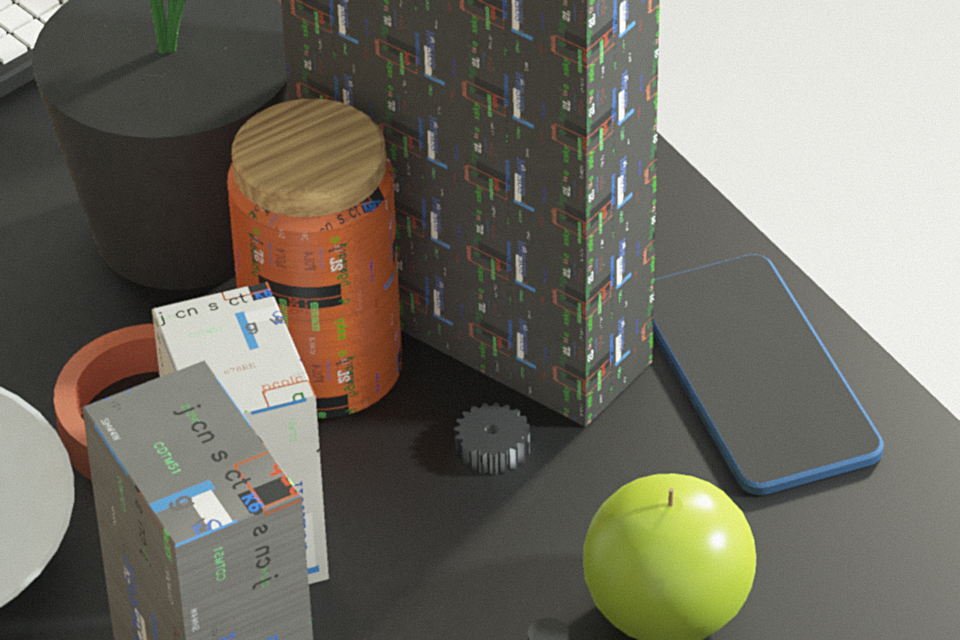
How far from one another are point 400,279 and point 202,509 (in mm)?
323

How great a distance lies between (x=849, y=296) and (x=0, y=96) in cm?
117.0

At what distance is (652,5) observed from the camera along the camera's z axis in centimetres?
159.8

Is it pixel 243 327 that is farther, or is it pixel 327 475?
pixel 327 475

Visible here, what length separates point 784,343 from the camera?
1.762m

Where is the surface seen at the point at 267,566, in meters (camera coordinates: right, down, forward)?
(-0.091, 0.106, 1.485)

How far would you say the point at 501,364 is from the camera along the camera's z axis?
1.746 m

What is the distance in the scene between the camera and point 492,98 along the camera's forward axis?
1.627m

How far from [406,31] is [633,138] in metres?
0.119

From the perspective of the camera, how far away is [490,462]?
67.15 inches

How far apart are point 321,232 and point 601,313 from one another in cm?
14.7

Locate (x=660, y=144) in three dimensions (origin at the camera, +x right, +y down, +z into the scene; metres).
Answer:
(0.098, -0.096, 1.888)

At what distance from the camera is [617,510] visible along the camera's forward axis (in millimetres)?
1598

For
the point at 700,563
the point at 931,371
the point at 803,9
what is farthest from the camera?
the point at 803,9

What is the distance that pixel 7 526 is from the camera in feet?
5.515

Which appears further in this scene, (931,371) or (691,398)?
(931,371)

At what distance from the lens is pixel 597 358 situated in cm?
170.9

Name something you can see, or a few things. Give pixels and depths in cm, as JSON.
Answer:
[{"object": "phone", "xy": [760, 376], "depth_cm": 174.5}]
